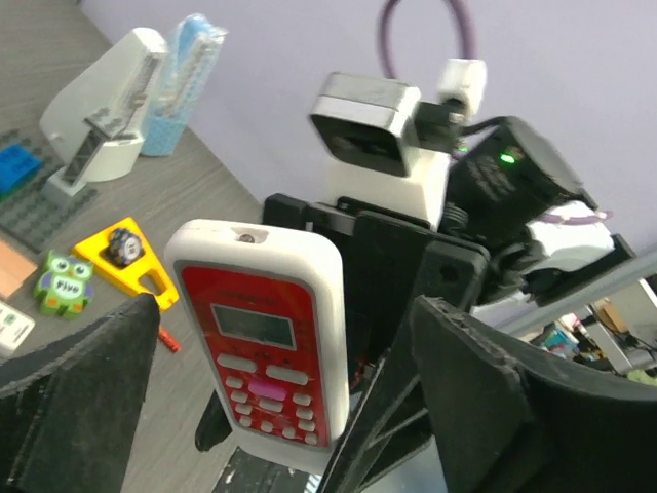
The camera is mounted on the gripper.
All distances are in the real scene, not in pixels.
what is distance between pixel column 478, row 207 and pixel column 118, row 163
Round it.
51 centimeters
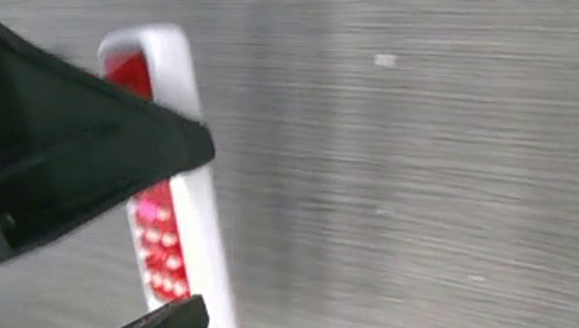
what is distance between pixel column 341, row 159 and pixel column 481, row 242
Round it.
7 centimeters
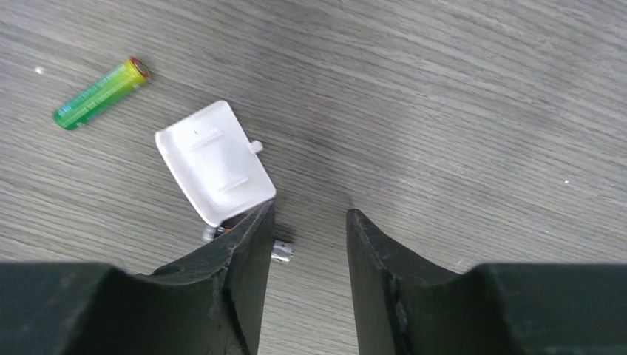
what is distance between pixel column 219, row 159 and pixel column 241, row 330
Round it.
8 centimeters
